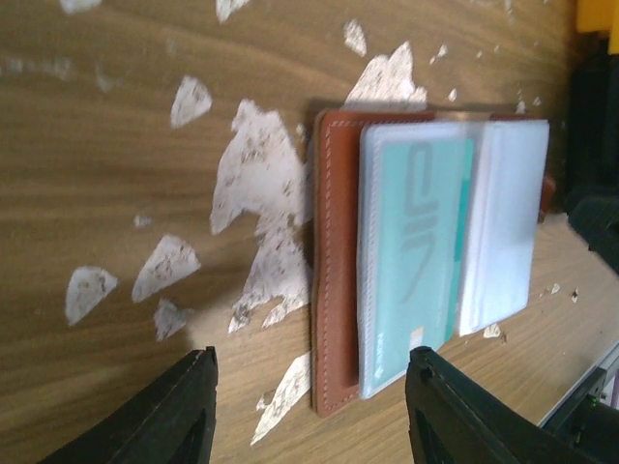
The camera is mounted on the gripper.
Straight-line range from the fingertips to the teal credit card near (416, 164): 7 cm.
